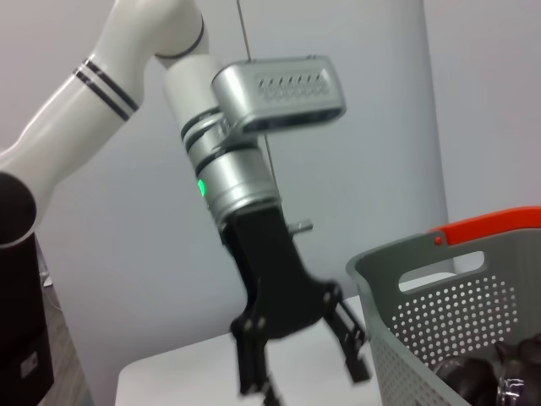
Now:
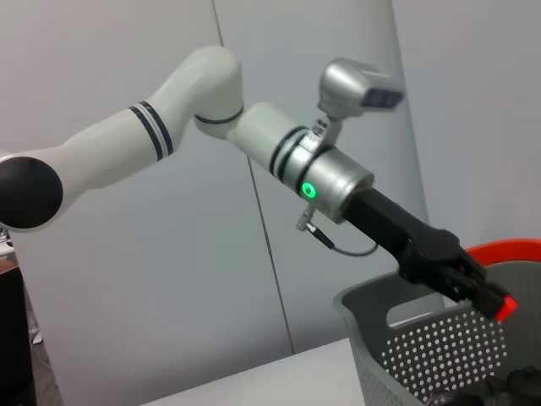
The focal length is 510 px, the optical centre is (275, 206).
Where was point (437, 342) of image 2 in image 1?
[448, 307]
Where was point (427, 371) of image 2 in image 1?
[436, 335]
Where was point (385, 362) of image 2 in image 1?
[395, 326]
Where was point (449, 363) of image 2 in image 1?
[459, 328]
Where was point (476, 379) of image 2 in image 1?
[485, 344]
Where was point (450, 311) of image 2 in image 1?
[463, 277]
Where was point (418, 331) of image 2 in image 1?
[430, 296]
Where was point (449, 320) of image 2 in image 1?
[461, 285]
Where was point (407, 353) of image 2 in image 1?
[417, 317]
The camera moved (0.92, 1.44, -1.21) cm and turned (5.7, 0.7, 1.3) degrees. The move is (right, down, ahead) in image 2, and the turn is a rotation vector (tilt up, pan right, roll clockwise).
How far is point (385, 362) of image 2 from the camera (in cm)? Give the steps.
Match in image 1: (395, 326)
Lens distortion: small
Without the rotation = (395, 326) rotated by (-5.7, -0.7, -1.3) degrees = (395, 378)
Parallax in y = 378 - 362 = 16 px
Pixels from centre = 378 - 206 = 172 px
Depth = (focal length * move down - pixels from centre * move ahead) / parallax = (510 * 1.44 - 172 * (-1.21)) / 16 = (734.4 - (-208.12)) / 16 = 942.52 / 16 = 58.9 cm
